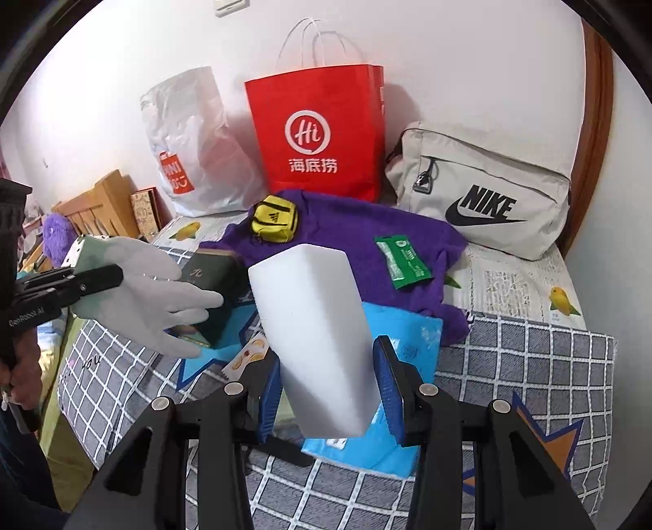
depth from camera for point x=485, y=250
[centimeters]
37.3 centimeters

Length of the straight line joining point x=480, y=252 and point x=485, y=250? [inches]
0.8 inches

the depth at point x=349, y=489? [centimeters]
16.8 centimeters

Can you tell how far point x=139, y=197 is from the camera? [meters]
0.710 meters

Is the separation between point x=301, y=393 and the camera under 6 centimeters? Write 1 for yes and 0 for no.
0

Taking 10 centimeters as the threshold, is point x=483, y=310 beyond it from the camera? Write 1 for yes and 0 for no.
1

